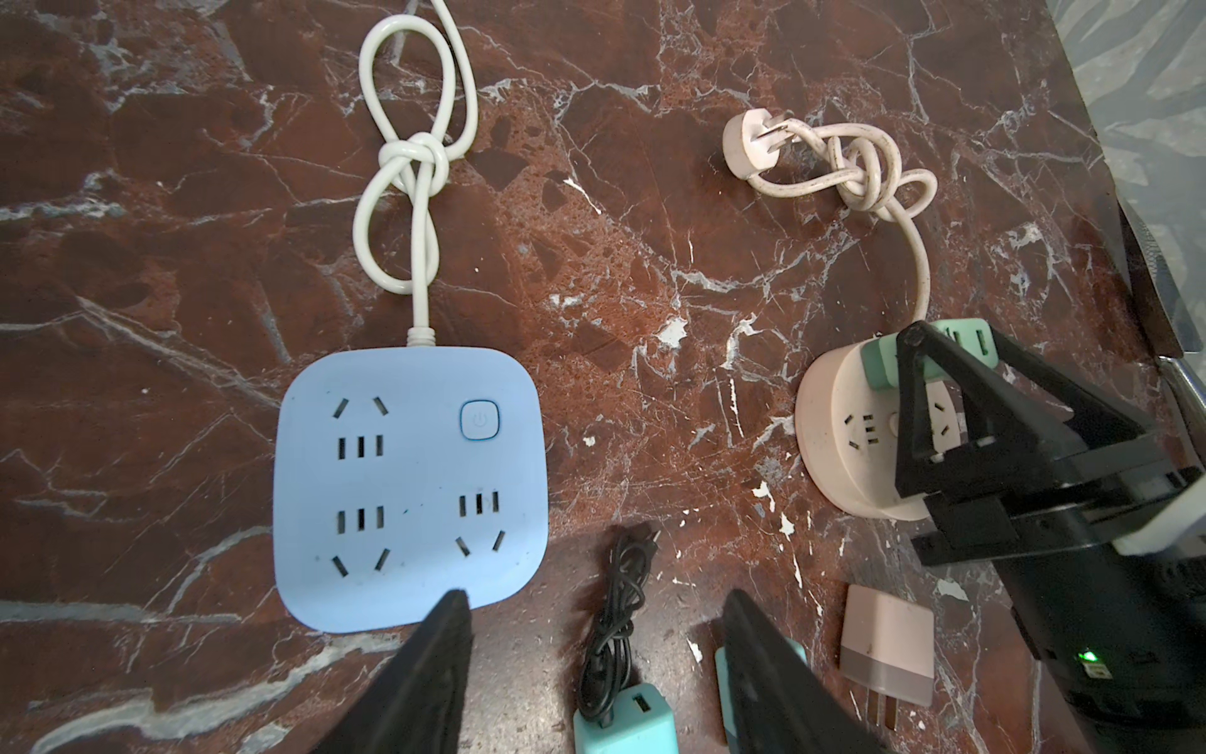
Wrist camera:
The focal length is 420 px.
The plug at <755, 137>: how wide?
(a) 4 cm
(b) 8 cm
(a)

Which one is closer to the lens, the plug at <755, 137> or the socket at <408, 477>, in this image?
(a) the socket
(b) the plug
(a)

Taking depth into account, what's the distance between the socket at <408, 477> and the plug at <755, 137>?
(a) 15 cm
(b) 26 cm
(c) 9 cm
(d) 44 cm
(b)

